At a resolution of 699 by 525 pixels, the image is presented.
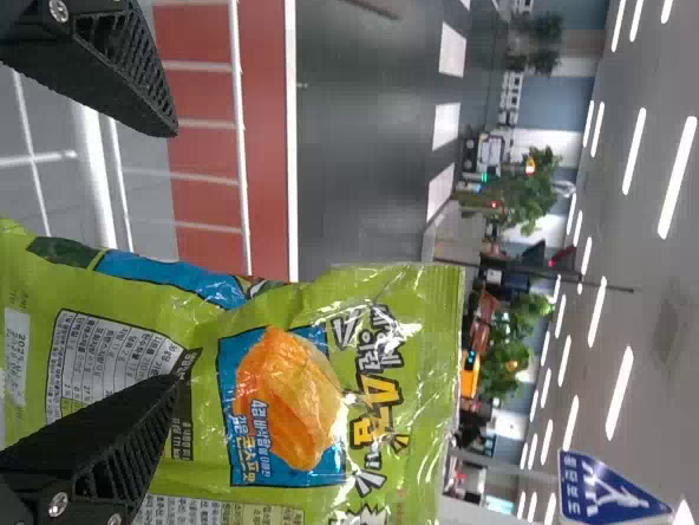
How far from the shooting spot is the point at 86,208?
27.3 cm

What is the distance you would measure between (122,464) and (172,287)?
0.09m

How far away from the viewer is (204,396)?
187mm

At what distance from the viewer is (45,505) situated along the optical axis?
10.1cm

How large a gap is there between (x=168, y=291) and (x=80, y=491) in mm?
102

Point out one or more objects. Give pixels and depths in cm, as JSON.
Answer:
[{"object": "green bag", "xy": [288, 399], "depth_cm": 18.4}]

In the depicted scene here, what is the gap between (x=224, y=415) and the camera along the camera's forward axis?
0.19 metres

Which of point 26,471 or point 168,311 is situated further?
point 168,311

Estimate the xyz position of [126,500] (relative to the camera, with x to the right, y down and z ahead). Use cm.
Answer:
(-6.1, 6.6, 13.0)

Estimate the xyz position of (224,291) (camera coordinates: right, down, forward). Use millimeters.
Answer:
(-56, 13, 211)

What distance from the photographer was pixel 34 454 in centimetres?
11.4

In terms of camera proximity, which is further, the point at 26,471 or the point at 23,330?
the point at 23,330

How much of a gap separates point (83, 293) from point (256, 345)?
0.272ft

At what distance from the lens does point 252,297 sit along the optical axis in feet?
0.69

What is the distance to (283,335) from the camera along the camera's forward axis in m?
0.19

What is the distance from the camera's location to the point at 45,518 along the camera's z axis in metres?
0.10

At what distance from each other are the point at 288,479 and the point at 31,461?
0.330 feet
